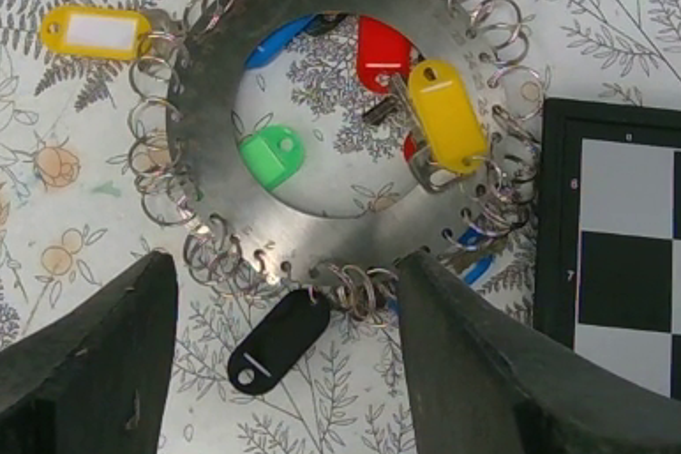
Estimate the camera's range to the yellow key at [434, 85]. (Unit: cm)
30.9cm

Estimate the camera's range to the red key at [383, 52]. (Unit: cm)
32.0cm

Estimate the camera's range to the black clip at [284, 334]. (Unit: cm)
29.2cm

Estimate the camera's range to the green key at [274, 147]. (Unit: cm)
31.4cm

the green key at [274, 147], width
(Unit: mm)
25mm

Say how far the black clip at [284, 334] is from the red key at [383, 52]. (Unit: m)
0.123m

